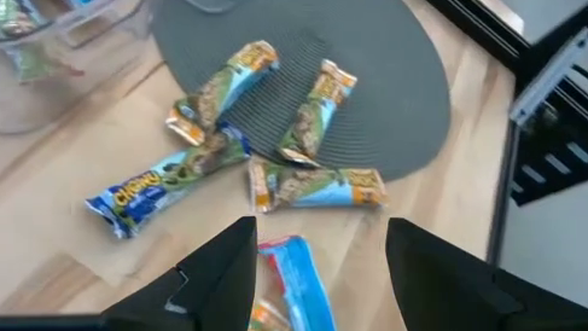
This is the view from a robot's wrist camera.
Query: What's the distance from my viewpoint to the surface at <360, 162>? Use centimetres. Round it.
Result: about 39cm
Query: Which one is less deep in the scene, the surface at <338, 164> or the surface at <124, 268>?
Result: the surface at <124, 268>
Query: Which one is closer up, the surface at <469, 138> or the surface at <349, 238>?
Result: the surface at <349, 238>
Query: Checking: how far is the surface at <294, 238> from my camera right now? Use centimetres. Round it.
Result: about 31cm
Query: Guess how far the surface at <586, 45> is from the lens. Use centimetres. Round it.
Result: about 53cm
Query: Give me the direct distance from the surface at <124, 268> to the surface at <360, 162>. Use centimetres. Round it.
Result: about 24cm
